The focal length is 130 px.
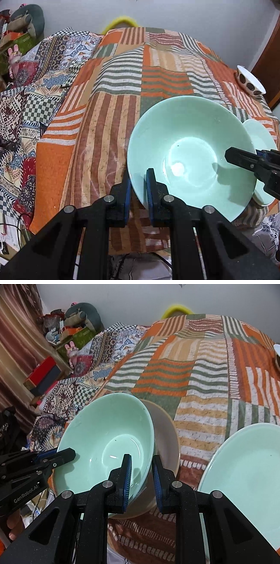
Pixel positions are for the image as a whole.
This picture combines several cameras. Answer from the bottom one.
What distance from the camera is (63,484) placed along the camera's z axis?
0.144m

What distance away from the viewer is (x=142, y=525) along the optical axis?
0.131m

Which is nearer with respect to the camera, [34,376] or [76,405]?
[76,405]

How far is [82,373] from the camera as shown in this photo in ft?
2.497

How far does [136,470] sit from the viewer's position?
0.138 metres

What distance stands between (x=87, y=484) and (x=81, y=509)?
10.3 cm

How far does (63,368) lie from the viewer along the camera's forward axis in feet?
4.516

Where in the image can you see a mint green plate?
[258,473]

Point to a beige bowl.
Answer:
(165, 435)

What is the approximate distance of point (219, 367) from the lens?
0.218m

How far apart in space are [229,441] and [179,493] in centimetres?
10.4

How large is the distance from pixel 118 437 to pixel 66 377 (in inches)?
38.95

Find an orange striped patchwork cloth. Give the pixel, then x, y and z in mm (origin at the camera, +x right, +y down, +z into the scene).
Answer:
(208, 380), at (125, -80, 213)

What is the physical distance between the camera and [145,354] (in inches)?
13.19

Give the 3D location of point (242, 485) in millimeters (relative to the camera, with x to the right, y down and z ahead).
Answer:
(121, 72, 110)

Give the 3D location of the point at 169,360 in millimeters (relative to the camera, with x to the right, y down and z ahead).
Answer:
(71, -154, 288)

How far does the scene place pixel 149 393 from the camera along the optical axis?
0.248m

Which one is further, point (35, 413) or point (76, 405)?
point (35, 413)

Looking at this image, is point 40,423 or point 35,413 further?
point 35,413

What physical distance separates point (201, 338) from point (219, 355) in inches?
6.73

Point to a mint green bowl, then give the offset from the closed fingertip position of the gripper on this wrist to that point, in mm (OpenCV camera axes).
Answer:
(105, 439), offset (-49, -19, 50)
